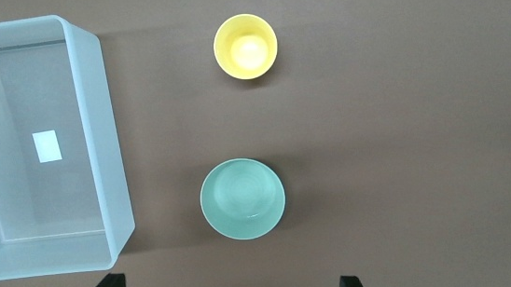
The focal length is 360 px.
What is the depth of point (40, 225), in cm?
57.1
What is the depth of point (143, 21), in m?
0.509
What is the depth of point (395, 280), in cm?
57.5
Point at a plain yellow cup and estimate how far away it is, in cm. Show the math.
Position in the image: (245, 43)
Edge pixels: (245, 14), (245, 78)
Apparent size = 78 − 14 = 64 px
Actual size ≈ 8.4 cm
Distance from the camera = focal length × actual size / apparent size = 360 × 8.4 / 64 = 47.2 cm
